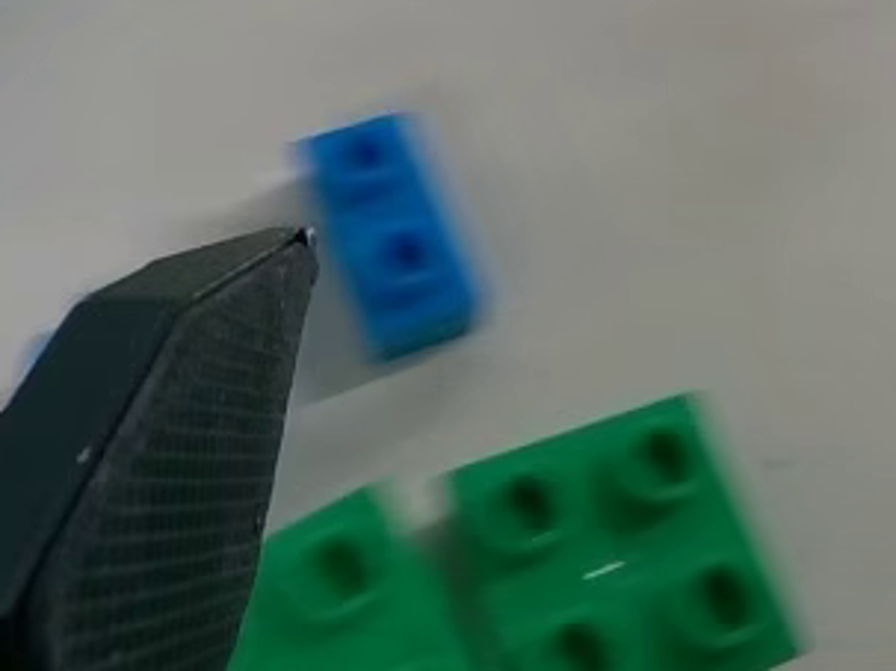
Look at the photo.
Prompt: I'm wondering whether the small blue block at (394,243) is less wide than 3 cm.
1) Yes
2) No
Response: 1)

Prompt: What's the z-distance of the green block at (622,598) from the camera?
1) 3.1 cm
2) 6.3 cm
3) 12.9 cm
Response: 3)

